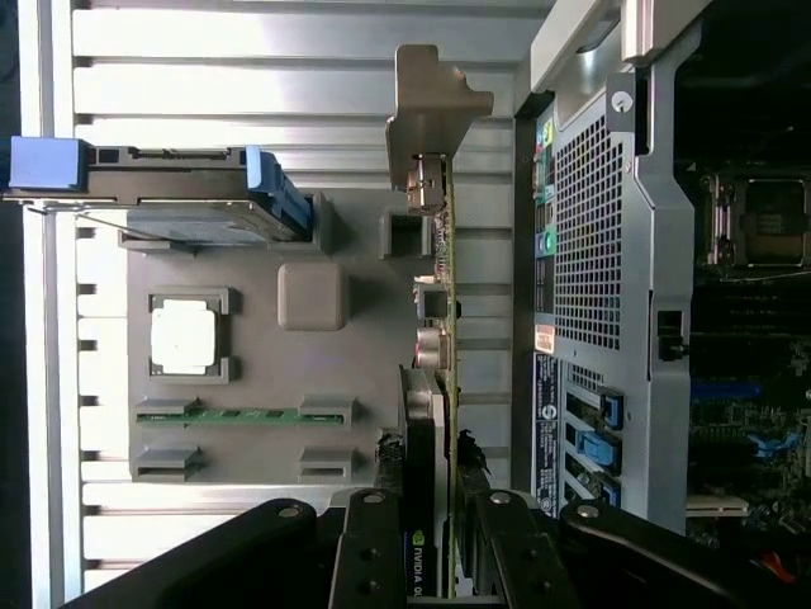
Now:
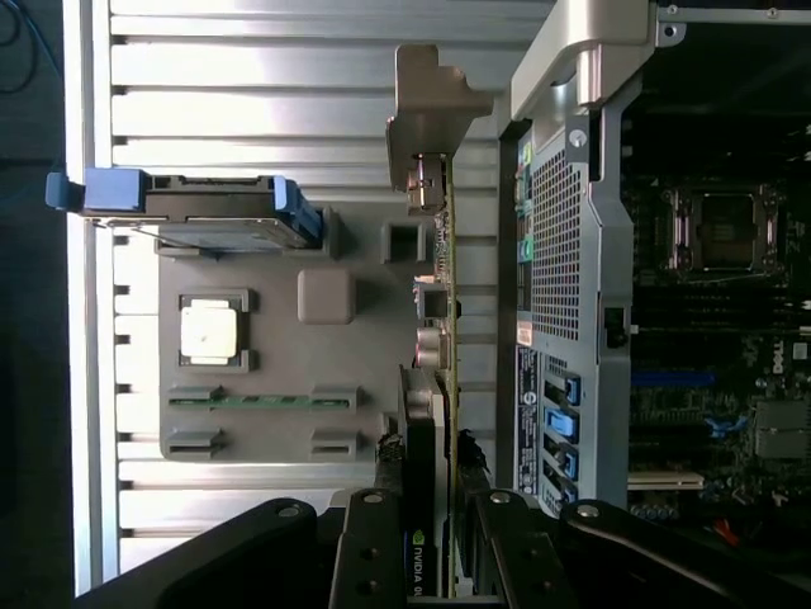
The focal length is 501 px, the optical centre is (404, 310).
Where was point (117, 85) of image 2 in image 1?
[79, 56]
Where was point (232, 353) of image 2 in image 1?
[210, 361]
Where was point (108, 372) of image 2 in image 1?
[70, 382]
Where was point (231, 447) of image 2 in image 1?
[209, 468]
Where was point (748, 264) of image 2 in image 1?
[798, 260]
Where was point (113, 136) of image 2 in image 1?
[76, 114]
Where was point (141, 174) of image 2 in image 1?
[81, 145]
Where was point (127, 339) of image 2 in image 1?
[92, 345]
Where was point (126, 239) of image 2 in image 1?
[91, 231]
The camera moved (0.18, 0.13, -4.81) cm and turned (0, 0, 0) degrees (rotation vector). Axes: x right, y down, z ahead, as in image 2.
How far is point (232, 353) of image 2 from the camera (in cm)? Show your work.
Match in image 1: (210, 361)
Lens distortion: small
With the camera's turn undone = (210, 361) rotated by (0, 0, 0) degrees = (210, 361)
Disparity in x = 210 − 232 = -22 px
Pixels from centre = 210 − 404 = -194 px
Depth = (focal length × move right − pixels from centre × move ahead) / disparity = (501 × 0.18 − (-194) × (-4.81)) / (-22) = (90.18 − 933.14) / (-22) = -842.96 / (-22) = 38.3 cm
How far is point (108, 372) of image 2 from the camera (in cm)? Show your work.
Match in image 1: (70, 382)
Lens distortion: small
With the camera's turn undone = (70, 382) rotated by (0, 0, 0) degrees = (70, 382)
Disparity in x = 70 − 108 = -38 px
Pixels from centre = 70 − 404 = -334 px
Depth = (focal length × move right − pixels from centre × move ahead) / disparity = (501 × 0.18 − (-334) × (-4.81)) / (-38) = (90.18 − 1606.54) / (-38) = -1516.36 / (-38) = 39.9 cm
